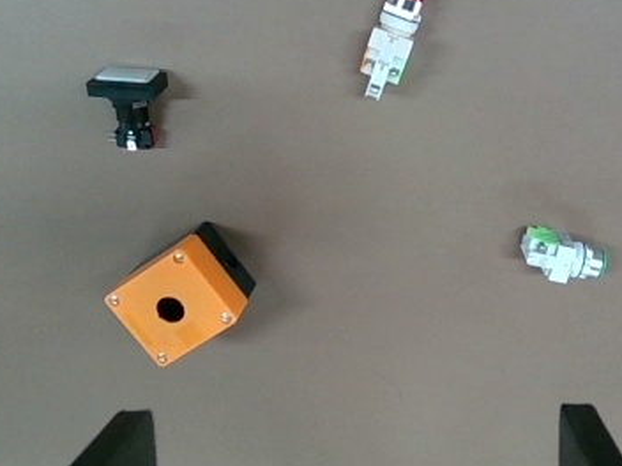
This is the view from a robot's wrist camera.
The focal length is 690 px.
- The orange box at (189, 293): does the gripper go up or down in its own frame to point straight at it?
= down
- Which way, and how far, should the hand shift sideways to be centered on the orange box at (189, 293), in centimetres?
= 15.2 left
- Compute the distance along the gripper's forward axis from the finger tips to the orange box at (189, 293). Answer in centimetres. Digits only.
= 34.4
